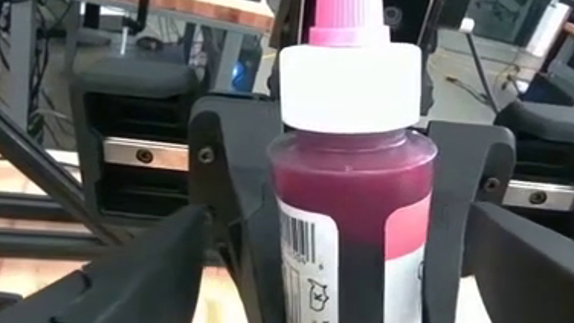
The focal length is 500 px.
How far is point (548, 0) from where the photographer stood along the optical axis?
4647 mm

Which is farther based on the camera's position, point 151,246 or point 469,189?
point 469,189

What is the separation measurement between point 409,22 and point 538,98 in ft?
12.24

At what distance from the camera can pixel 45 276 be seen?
46.5cm

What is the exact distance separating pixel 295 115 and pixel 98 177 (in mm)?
113

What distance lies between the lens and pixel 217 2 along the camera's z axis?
138.7 cm

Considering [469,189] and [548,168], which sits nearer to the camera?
[469,189]

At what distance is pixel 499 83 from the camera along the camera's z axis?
440.9cm

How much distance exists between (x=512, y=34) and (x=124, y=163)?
17.707ft

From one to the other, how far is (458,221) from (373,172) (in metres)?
0.06

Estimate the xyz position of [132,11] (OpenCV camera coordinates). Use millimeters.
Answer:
(-414, -404, 1336)

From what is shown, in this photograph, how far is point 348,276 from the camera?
0.316ft

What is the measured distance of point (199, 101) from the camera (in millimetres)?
160

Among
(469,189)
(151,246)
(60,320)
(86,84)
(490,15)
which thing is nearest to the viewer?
(60,320)

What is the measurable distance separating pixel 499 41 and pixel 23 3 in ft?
15.45

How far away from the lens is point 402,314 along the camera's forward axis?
0.10m

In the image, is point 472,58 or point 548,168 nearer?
point 548,168

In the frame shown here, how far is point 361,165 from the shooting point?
0.09 meters

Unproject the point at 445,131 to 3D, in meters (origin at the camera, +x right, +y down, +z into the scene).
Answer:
(0.050, -0.009, 0.154)

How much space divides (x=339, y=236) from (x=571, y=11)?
14.259ft

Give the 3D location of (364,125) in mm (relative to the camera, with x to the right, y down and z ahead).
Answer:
(14, -7, 89)

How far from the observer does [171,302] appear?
8.6 centimetres

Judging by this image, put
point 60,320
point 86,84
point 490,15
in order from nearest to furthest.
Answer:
point 60,320
point 86,84
point 490,15
